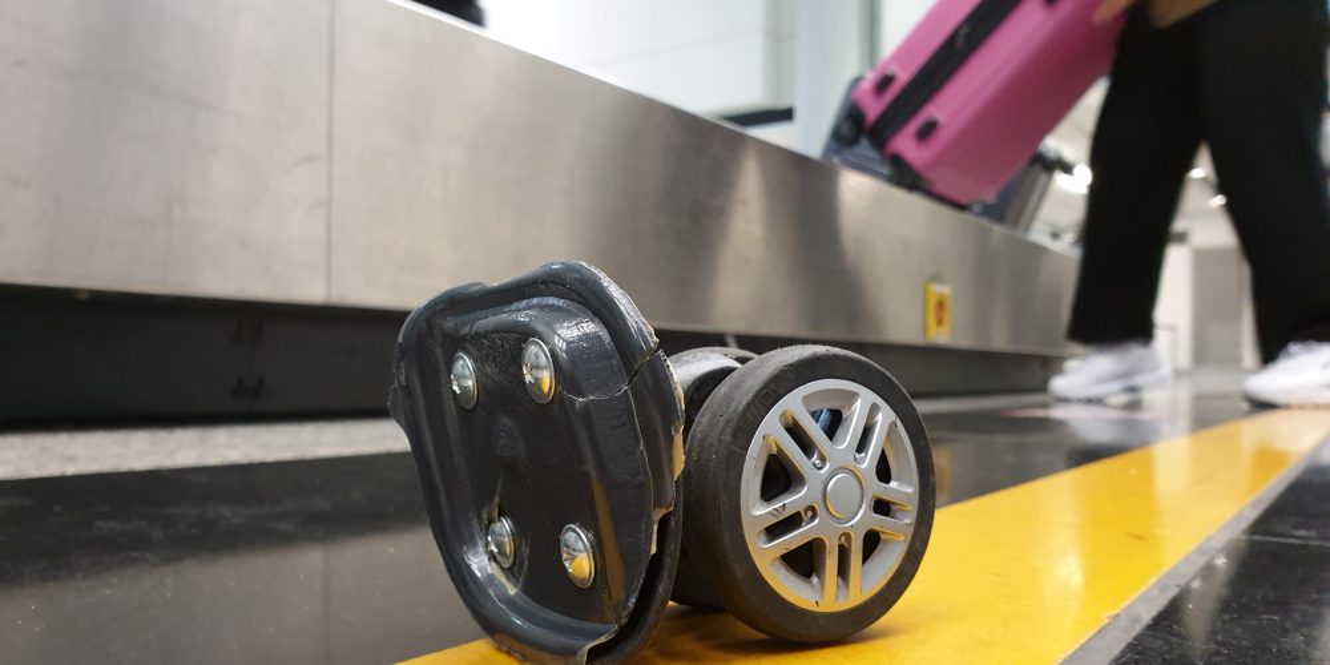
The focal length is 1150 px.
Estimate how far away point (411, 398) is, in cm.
23.0
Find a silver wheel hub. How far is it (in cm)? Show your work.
Location: (830, 494)
Endpoints: (822, 611), (835, 379)
Apparent span = sqrt((835 - 822)^2 + (611 - 379)^2) = 232 px
Physical span: about 4.4 cm
Distance from the camera = focal length * physical span / apparent span = 1150 * 4.4 / 232 = 21.8 cm
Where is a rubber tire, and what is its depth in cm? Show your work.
Location: (725, 476)
Endpoints: (784, 639), (786, 349)
Apparent span = sqrt((786 - 784)^2 + (639 - 349)^2) = 290 px
Physical span: about 5.3 cm
Distance from the camera = focal length * physical span / apparent span = 1150 * 5.3 / 290 = 21.0 cm
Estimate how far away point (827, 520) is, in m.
0.213
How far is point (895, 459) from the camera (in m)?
0.228
